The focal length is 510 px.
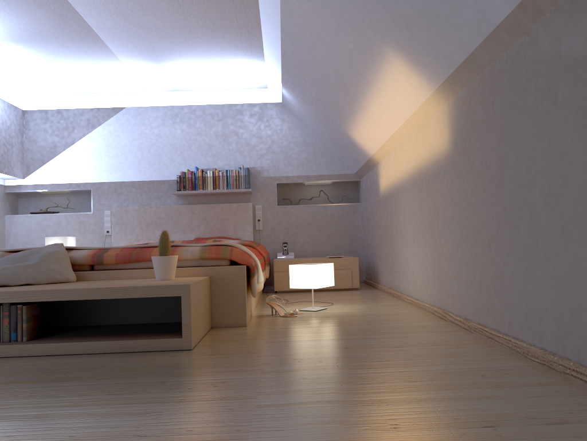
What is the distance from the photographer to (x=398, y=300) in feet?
13.5

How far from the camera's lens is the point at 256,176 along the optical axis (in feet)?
20.0

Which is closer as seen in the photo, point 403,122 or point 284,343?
point 284,343

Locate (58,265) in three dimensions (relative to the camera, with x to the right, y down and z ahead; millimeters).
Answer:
(-1331, 255, 2883)

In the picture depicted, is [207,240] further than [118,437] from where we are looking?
Yes

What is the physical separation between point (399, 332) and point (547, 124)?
1289 mm

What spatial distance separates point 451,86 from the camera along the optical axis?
2690 mm

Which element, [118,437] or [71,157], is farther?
[71,157]

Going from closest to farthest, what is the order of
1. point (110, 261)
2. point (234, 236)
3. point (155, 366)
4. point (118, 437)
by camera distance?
1. point (118, 437)
2. point (155, 366)
3. point (110, 261)
4. point (234, 236)

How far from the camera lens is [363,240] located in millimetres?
6051

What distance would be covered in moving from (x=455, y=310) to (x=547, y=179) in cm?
123

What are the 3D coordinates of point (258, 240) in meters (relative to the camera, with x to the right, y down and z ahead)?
(-0.41, 0.24, 6.06)

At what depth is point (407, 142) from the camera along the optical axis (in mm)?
3790

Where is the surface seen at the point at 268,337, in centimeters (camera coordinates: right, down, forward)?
(-13, 60, 263)

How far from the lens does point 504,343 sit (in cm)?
217

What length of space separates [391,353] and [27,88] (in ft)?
17.9

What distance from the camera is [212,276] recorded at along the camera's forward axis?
9.92 feet

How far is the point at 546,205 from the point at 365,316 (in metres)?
1.65

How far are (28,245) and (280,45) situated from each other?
12.7 ft

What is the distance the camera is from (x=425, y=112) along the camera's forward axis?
319 centimetres

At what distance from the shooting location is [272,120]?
6.14 metres

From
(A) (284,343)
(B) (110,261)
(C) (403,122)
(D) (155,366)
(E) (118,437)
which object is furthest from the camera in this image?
(C) (403,122)

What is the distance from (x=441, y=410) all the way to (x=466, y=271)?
1.39 meters
